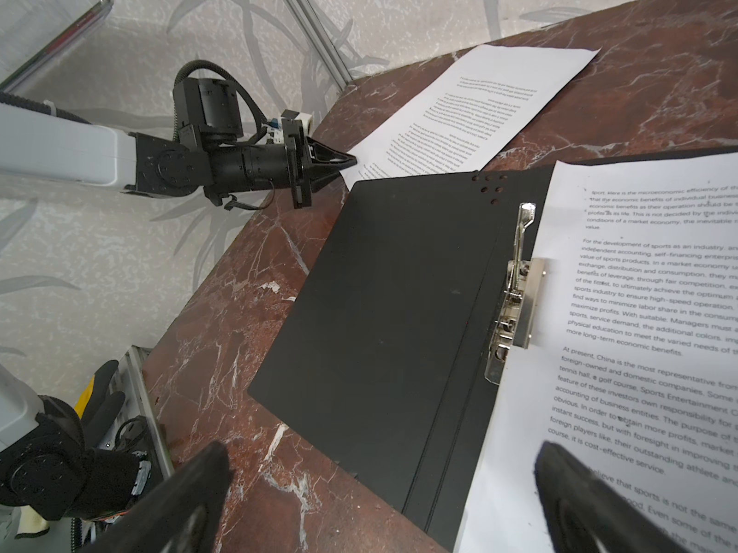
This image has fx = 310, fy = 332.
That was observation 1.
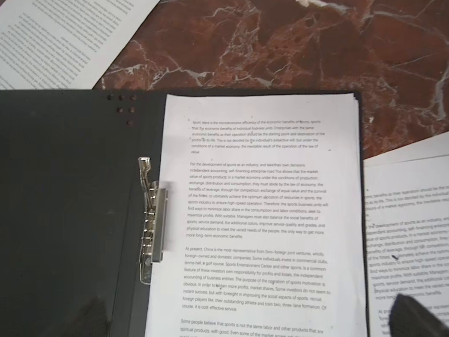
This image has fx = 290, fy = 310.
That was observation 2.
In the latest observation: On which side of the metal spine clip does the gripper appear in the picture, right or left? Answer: right
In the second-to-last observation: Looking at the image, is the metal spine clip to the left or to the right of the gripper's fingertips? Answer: right
